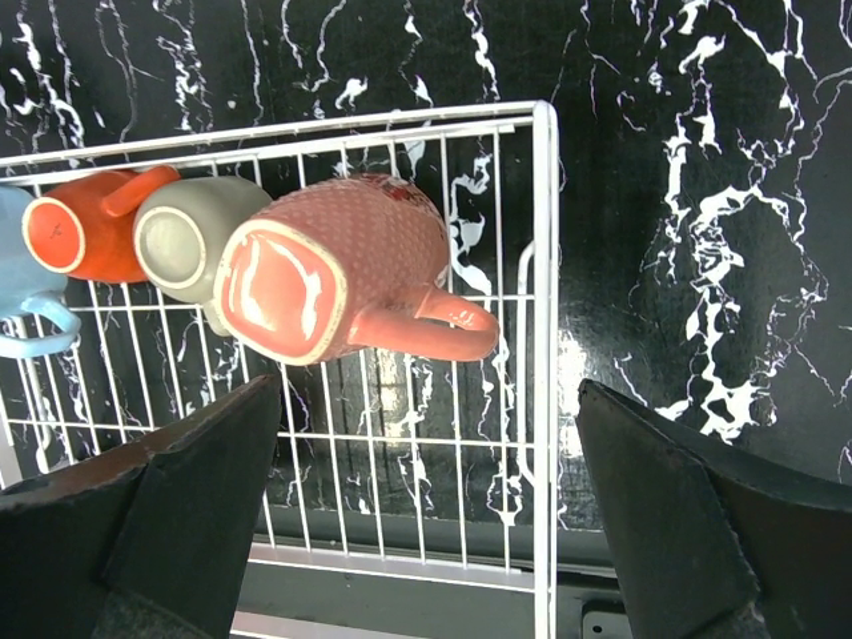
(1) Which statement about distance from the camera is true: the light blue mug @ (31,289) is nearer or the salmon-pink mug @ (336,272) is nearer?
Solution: the salmon-pink mug is nearer
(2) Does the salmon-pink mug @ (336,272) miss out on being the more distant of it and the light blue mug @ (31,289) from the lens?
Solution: yes
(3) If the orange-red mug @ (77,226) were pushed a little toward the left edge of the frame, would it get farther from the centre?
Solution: yes
